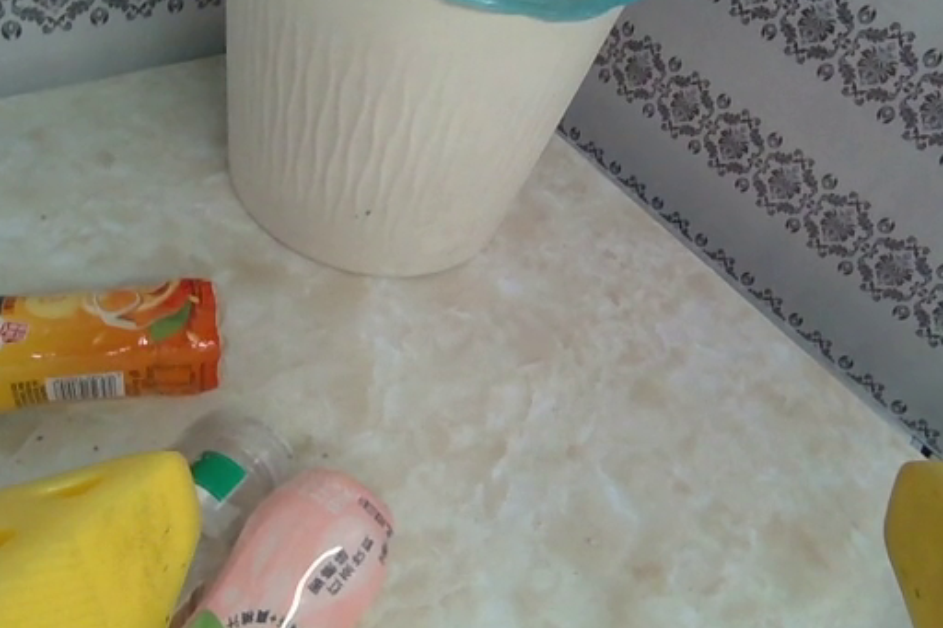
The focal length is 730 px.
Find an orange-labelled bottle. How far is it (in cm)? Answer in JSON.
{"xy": [94, 347], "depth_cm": 35.4}
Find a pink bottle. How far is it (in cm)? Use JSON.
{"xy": [293, 575], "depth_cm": 31.0}
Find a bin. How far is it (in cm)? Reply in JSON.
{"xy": [393, 133], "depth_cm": 41.2}
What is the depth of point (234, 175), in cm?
51.2
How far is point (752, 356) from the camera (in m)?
0.596
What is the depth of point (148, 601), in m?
0.084
